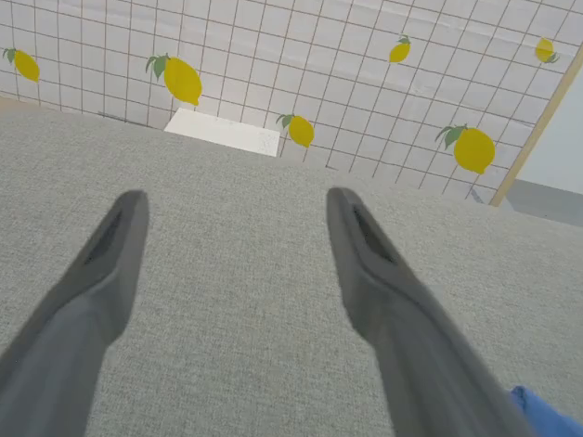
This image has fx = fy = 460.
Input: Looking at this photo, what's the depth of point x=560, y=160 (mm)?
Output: The camera sees point x=560, y=160 at a depth of 1153 millimeters.
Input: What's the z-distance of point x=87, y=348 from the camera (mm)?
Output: By my estimate, point x=87, y=348 is 70 millimeters from the camera.
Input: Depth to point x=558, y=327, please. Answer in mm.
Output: In camera coordinates, point x=558, y=327 has a depth of 317 millimeters.
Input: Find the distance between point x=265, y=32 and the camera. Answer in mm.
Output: The z-distance from the camera to point x=265, y=32 is 819 millimeters.
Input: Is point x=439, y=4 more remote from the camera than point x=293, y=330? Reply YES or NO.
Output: YES
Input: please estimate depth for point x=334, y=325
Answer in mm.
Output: From the viewpoint of this photo, point x=334, y=325 is 266 millimeters away.
